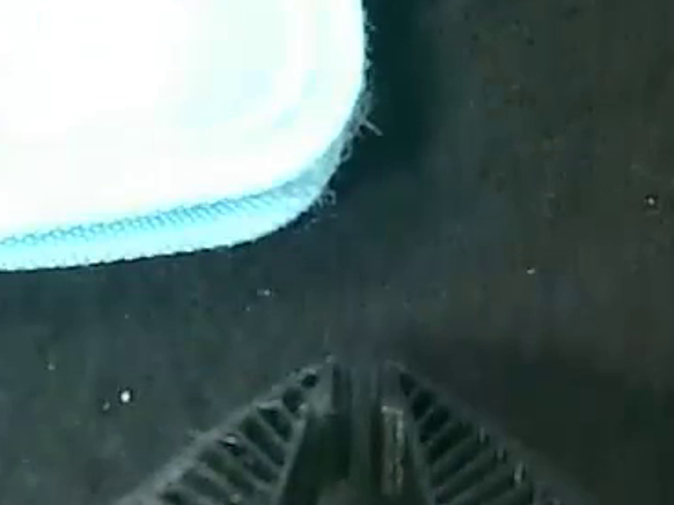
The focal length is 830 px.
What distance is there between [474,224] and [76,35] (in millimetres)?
74

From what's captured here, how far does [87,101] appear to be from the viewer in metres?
0.144

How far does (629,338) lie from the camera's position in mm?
138

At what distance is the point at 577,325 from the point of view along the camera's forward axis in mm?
140

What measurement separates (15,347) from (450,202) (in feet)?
0.265

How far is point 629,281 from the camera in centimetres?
13.9

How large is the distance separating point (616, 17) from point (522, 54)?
0.018 metres

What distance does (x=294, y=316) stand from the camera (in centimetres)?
14.6

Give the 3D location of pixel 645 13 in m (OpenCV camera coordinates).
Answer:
(0.054, -0.042, 0.143)

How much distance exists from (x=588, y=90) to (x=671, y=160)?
0.019m

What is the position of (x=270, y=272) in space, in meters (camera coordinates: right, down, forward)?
(-0.011, 0.004, 0.146)

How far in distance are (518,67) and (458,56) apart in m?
0.011

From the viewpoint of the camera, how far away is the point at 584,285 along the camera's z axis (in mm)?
140

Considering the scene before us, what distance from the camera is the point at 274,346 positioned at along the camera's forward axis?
0.144 metres

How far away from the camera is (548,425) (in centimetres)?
13.9

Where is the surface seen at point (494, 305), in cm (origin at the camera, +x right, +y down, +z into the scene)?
(2.7, 0.9, 14.2)

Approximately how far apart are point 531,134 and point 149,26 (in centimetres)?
6.7

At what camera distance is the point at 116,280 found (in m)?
0.145
